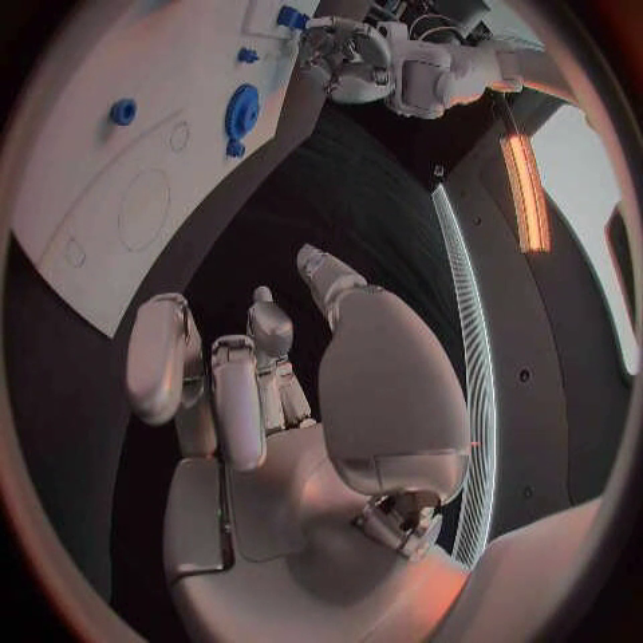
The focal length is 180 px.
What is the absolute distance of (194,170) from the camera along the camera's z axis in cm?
14.5

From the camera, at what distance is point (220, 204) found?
10.11 inches

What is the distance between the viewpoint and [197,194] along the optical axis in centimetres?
17.4

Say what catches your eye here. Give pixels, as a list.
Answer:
- gear (241, 109)

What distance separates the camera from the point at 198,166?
148mm
